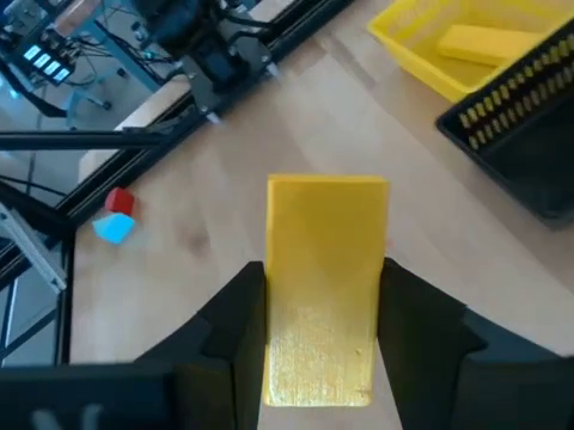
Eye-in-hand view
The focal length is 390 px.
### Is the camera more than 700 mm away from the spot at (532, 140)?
No.

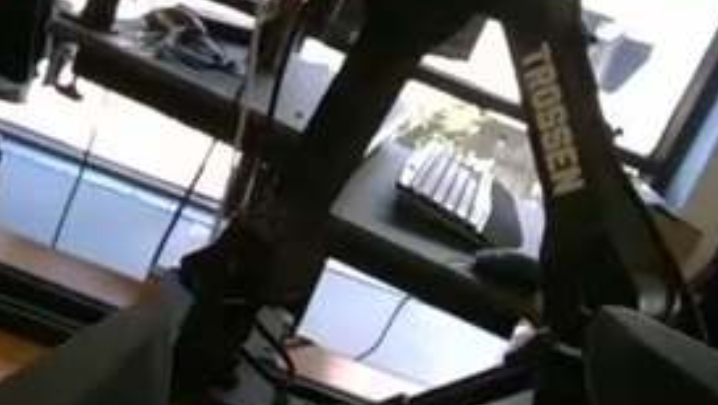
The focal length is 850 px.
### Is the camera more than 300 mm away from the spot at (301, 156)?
Yes.

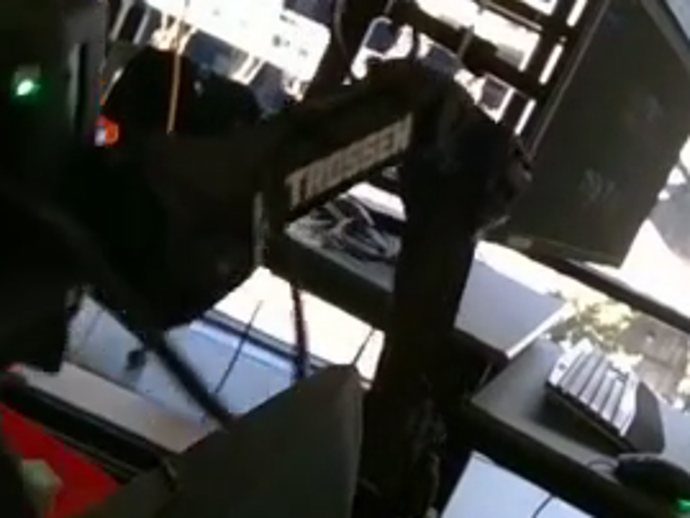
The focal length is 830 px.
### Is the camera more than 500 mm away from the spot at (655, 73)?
Yes.

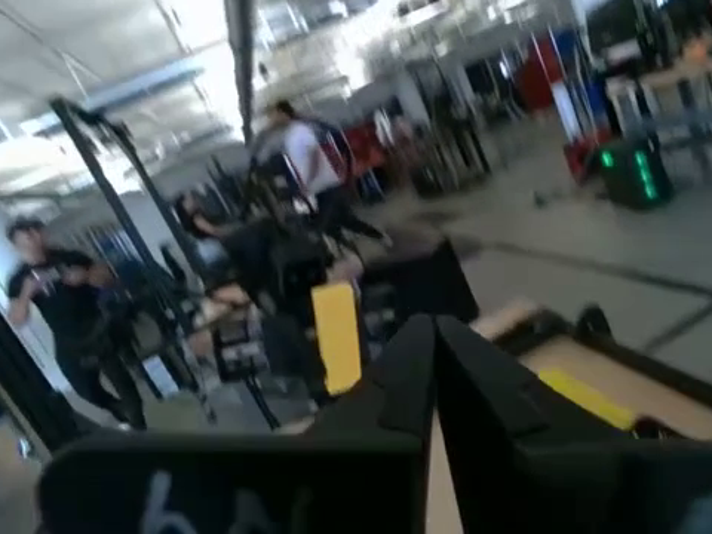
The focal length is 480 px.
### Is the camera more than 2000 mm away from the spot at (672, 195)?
Yes.

